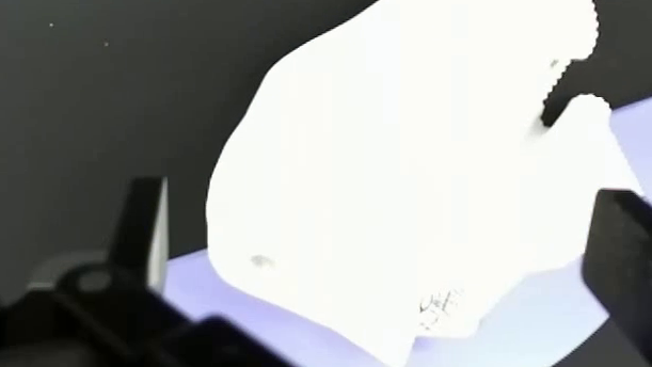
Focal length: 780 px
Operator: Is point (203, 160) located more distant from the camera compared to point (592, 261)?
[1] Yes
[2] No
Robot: 1
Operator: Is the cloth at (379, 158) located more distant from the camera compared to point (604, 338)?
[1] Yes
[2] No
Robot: 2
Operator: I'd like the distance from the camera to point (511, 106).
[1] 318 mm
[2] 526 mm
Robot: 1
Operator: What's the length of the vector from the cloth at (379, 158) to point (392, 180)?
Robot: 13 mm
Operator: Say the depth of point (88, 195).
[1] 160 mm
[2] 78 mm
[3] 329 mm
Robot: 3
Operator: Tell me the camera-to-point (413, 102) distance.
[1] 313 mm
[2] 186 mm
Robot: 1
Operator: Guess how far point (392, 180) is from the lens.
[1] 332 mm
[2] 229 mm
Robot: 1
